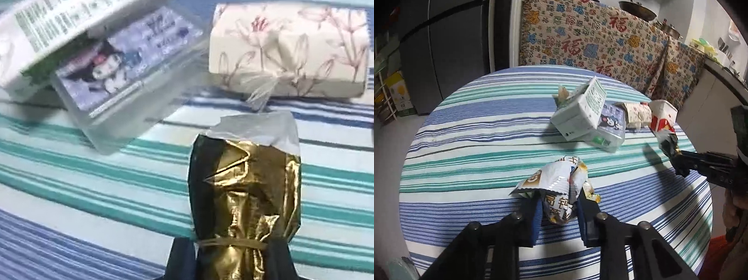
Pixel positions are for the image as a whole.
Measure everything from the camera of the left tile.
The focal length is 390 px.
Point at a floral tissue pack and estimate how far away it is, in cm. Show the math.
Position in the image: (294, 44)
Edges: (208, 55), (369, 51)
Size in the image = sqrt((369 - 208)**2 + (55 - 51)**2) = 161 px
Real size ~ 8.2 cm
Depth = focal length * real size / size in the image = 390 * 8.2 / 161 = 19.9 cm
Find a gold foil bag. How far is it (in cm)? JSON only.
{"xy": [243, 188], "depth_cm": 12.9}
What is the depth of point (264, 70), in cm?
19.1
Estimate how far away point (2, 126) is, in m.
0.240
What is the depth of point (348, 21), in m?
0.179
